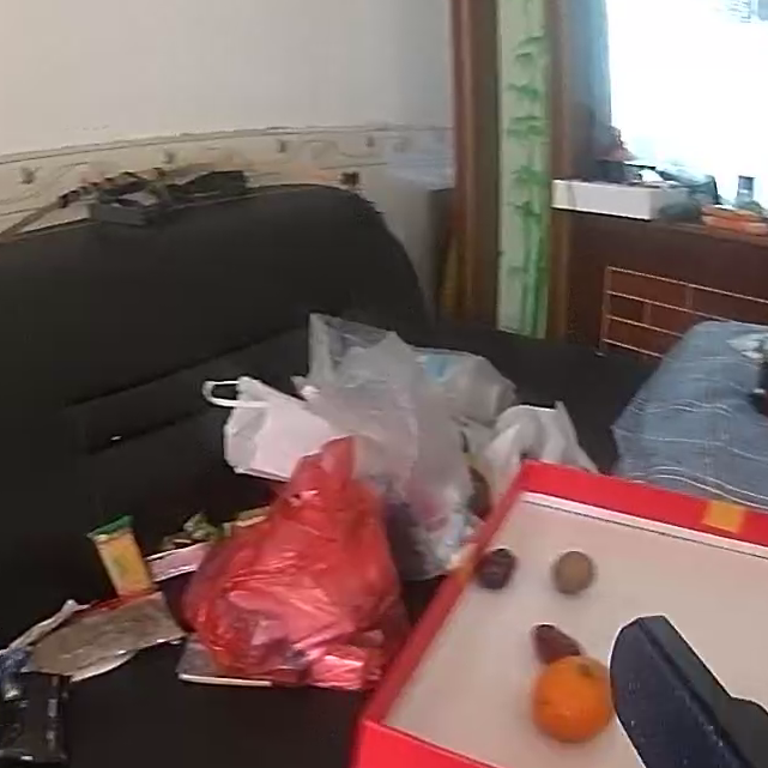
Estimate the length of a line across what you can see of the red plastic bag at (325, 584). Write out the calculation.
Physical size ≈ 22.5 cm
Edges: (238, 675), (382, 525)
Size in pixels = sqrt((382 - 238)^2 + (675 - 525)^2) = 208 px
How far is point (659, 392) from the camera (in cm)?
66.1
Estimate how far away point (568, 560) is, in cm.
35.2
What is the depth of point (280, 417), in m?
0.977
